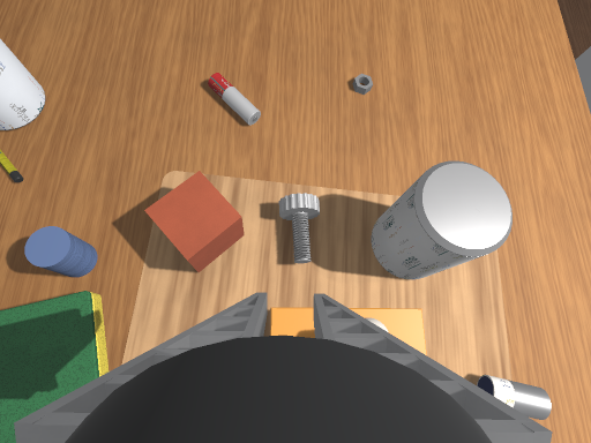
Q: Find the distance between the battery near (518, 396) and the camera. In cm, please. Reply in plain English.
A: Measured from the camera, the battery near (518, 396) is 29.2 cm away.
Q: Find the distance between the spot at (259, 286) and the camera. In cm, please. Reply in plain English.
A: Measured from the camera, the spot at (259, 286) is 32.5 cm away.
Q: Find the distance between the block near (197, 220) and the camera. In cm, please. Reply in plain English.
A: Measured from the camera, the block near (197, 220) is 28.2 cm away.
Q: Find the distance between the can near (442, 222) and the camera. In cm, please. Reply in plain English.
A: Measured from the camera, the can near (442, 222) is 24.3 cm away.
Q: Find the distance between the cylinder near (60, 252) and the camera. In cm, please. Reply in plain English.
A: Measured from the camera, the cylinder near (60, 252) is 27.0 cm away.
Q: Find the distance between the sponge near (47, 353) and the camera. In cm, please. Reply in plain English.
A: Measured from the camera, the sponge near (47, 353) is 26.8 cm away.
